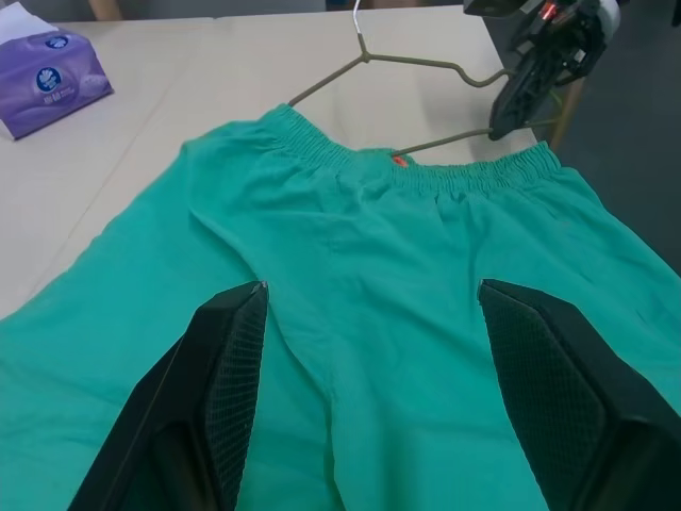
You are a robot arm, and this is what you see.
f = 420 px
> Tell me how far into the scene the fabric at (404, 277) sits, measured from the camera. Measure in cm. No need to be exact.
roughly 25cm
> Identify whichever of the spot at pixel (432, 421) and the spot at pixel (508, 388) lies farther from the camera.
the spot at pixel (432, 421)
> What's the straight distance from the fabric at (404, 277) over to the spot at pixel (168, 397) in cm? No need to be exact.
roughly 20cm
